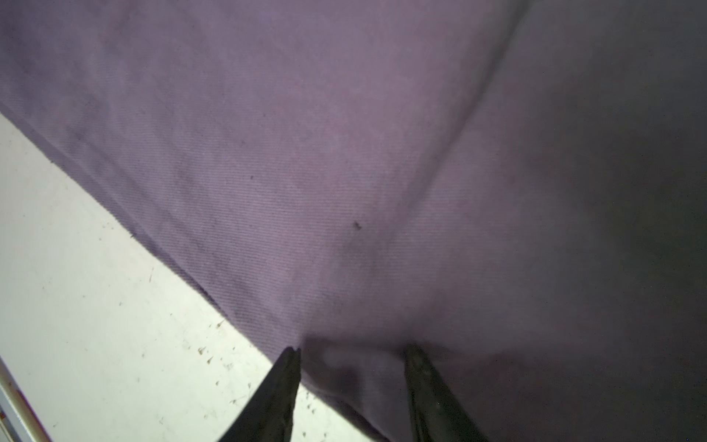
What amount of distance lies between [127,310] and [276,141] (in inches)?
5.06

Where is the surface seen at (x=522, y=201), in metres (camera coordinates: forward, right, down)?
(0.092, 0.064, -0.006)

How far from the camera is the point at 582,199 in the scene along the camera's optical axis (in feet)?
0.293

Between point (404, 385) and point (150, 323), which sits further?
point (150, 323)

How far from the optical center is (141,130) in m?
0.134

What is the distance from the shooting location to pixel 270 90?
11.8 cm

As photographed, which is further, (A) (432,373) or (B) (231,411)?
(B) (231,411)

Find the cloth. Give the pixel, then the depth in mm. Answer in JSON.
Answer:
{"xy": [344, 134], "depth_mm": 107}

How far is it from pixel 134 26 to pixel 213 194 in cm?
10.4

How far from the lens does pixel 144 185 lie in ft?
0.438

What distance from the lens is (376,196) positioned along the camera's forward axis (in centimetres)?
10.0

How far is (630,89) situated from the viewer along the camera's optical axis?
0.291 feet

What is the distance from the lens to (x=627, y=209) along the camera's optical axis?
8.6cm

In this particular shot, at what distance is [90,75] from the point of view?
141mm

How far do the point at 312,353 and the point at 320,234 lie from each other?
0.048 meters

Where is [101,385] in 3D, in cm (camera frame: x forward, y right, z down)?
(14.5, -14.6, 9.1)

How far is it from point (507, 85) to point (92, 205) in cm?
22.5

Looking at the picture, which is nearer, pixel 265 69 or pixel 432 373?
pixel 432 373
